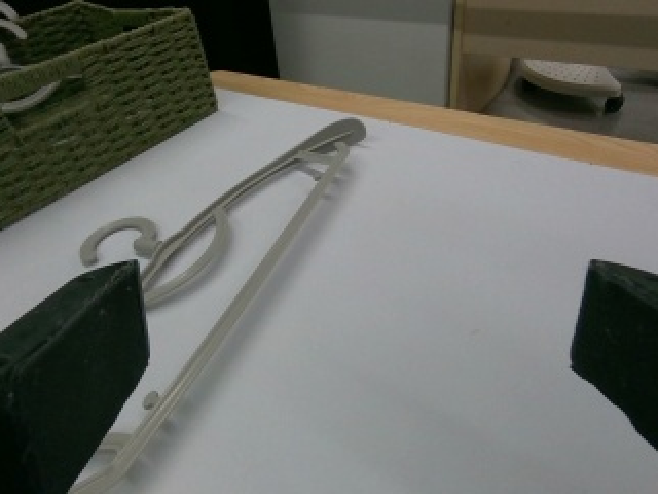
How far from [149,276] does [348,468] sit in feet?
0.662

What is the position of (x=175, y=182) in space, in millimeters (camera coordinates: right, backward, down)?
(-154, -445, -65)

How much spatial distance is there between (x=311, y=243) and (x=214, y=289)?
0.267ft

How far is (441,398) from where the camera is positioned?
24.1cm

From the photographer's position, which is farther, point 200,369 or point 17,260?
point 17,260

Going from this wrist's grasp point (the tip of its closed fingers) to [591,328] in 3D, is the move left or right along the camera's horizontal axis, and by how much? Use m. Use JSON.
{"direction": "right", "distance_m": 0.045}

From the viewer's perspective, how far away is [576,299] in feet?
0.927

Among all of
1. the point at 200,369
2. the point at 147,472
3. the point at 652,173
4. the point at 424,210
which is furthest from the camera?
the point at 652,173

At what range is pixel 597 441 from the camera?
21.6 cm

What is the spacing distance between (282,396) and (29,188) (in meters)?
0.340

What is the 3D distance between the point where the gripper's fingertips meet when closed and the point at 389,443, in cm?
14.8

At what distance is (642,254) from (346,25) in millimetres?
1481

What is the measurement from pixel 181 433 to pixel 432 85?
1.505m

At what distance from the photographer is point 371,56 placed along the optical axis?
1.577 meters

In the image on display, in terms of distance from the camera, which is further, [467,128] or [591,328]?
[467,128]

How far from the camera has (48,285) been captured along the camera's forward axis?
347 mm

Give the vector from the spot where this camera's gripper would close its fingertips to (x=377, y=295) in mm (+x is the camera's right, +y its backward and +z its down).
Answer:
(26, -189, 26)

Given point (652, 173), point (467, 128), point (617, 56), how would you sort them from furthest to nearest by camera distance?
point (617, 56)
point (467, 128)
point (652, 173)

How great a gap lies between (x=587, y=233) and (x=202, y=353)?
27.8 cm

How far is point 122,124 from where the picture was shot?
47.3 cm

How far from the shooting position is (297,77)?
1.792 metres

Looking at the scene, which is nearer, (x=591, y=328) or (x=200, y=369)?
(x=591, y=328)

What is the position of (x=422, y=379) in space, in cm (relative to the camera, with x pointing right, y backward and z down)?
(5.2, -25.1, 7.4)

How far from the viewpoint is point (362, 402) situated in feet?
0.801

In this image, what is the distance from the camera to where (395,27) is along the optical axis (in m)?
1.471

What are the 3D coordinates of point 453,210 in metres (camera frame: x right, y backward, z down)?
(0.100, -0.362, -0.029)

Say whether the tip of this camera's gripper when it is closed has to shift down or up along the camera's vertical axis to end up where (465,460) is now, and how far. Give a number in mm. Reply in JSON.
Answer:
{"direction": "down", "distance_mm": 96}
